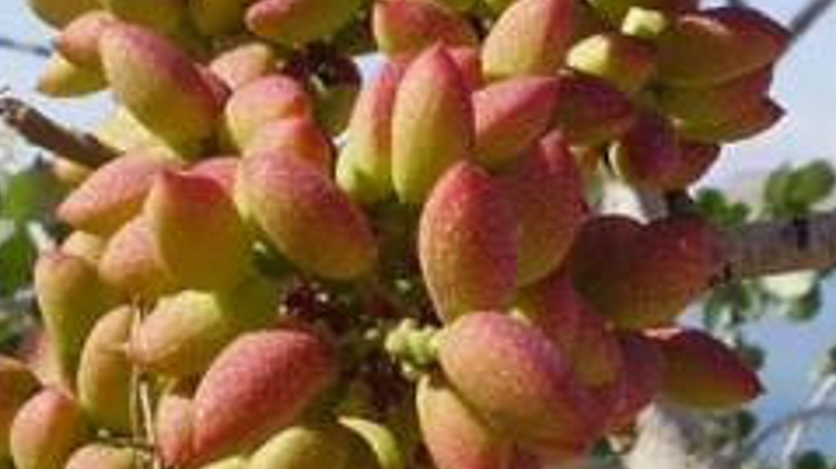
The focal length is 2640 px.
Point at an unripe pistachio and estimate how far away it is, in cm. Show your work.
Position in the image: (466, 243)
Opposite edges: (466, 162), (470, 313)
Size in pixels = sqrt((470 - 466)^2 + (313 - 162)^2) = 151 px
Actual size: about 2.1 cm
Distance from the camera = focal length * actual size / size in pixels = 2640 * 2.1 / 151 = 36.7 cm
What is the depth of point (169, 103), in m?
0.40
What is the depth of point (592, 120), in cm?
39.7
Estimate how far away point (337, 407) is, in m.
0.38
